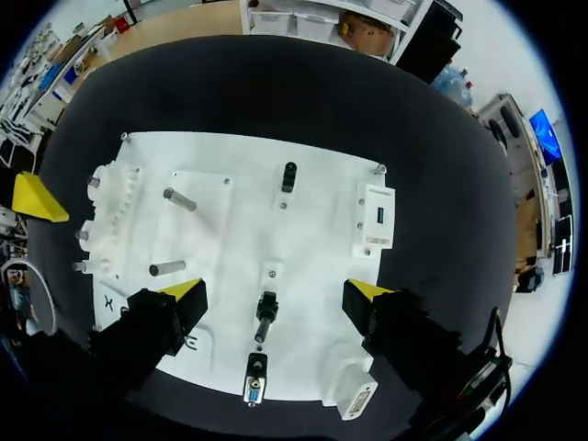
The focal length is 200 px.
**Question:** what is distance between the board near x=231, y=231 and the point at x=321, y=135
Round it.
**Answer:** Approximately 12 cm.

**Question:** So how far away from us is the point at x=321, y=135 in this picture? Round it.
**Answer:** I'd estimate 18 cm.

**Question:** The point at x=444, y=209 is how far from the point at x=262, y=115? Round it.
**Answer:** About 23 cm, straight-line.

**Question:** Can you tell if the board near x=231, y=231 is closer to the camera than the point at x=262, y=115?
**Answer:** yes

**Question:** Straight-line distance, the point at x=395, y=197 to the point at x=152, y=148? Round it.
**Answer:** roughly 25 cm

